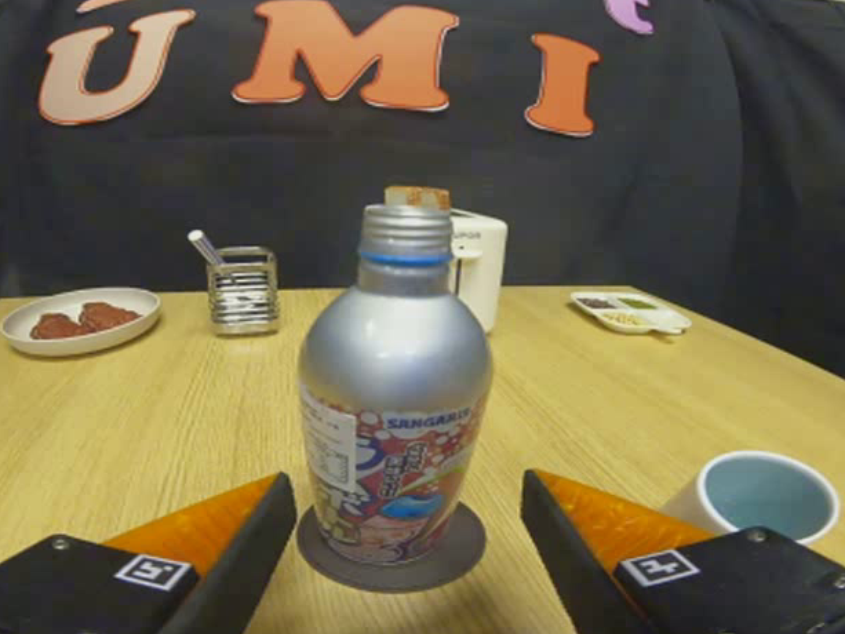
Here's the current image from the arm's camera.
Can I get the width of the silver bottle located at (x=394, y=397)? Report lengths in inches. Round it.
3 inches
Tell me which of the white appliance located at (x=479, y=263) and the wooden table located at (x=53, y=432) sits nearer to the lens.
The wooden table
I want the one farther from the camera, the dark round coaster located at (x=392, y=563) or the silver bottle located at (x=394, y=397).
The dark round coaster
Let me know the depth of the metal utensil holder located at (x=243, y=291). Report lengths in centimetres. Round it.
53 centimetres
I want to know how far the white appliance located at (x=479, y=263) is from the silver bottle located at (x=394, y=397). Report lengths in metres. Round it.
0.38 metres
